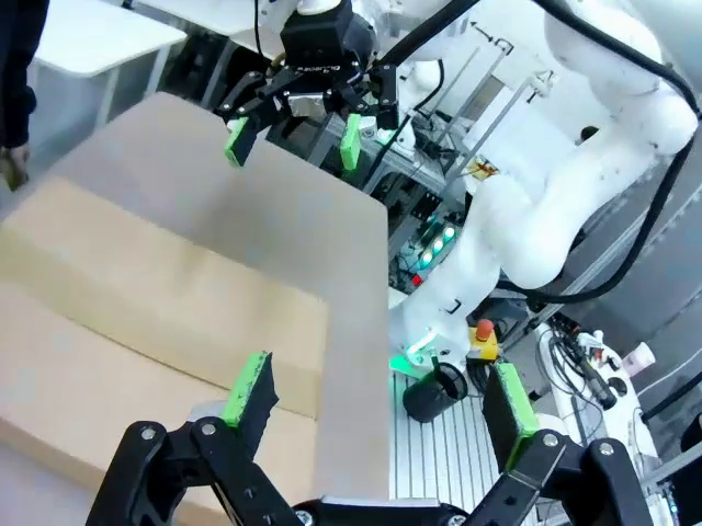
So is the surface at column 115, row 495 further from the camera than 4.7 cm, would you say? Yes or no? yes
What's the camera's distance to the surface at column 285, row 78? roughly 31.0 cm
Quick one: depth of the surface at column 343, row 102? roughly 30.7 cm
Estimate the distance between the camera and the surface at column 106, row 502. roughly 6.4 cm
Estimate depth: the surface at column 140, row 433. roughly 8.6 cm
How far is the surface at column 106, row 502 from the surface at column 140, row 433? roughly 2.4 cm
